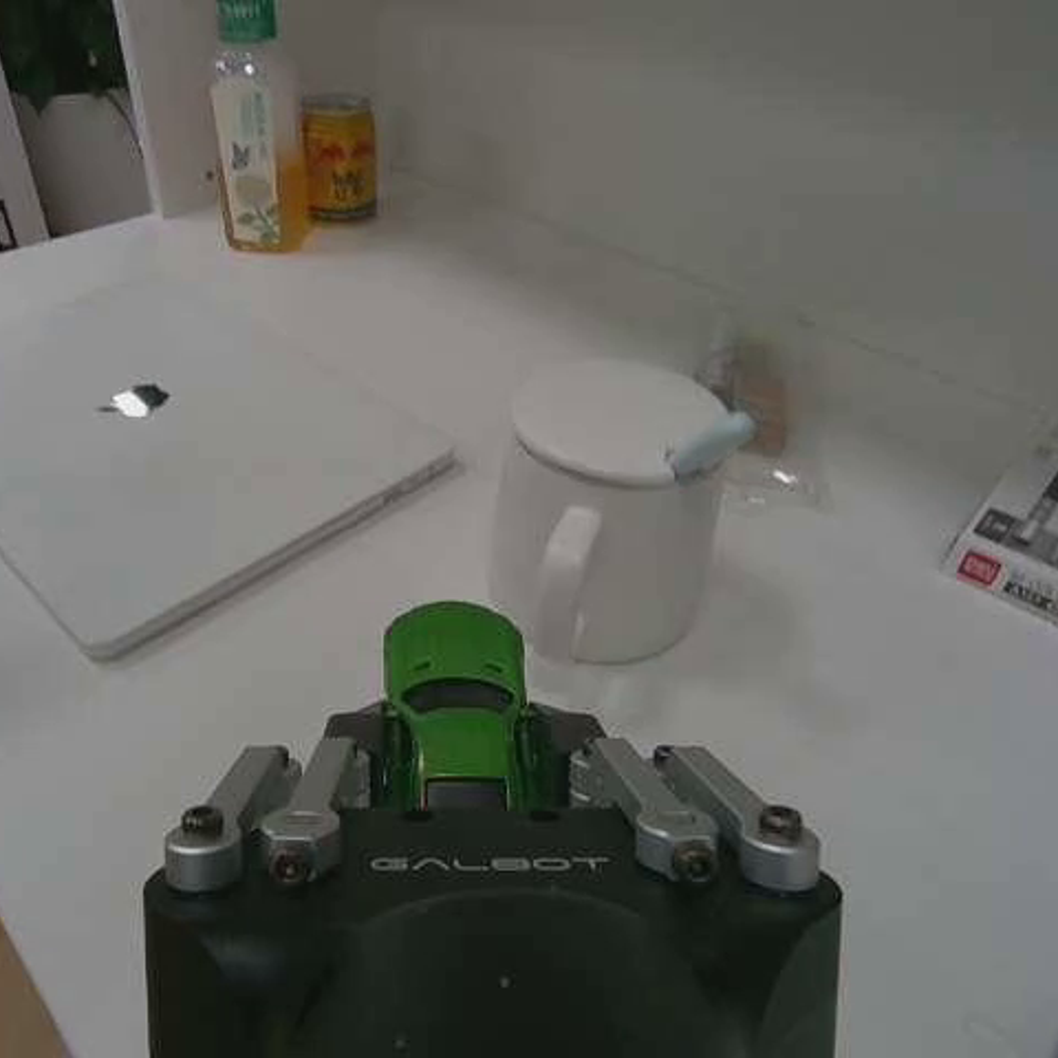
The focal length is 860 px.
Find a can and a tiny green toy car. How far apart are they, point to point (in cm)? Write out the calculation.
Can: pixel (340, 153), depth ~ 67.2 cm
Tiny green toy car: pixel (457, 688), depth ~ 20.0 cm
Offset across the image ~ 34.3 cm
Depth offset = 67.2 - 20.0 = 47.2 cm
Total distance = sqrt(offset across the image**2 + depth offset**2) = sqrt(34.3**2 + 47.2**2) = 58.3 cm
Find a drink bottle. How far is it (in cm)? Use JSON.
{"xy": [245, 131], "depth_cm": 61.0}
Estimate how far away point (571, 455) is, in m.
0.30
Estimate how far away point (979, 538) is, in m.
0.38
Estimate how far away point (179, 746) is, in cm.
32.3
